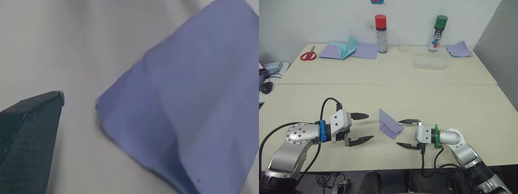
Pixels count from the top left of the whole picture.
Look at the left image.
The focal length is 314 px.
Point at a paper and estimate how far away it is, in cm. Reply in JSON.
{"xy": [206, 95], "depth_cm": 15.1}
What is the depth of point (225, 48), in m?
0.186
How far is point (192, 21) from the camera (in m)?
0.194
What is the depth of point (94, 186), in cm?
10.7
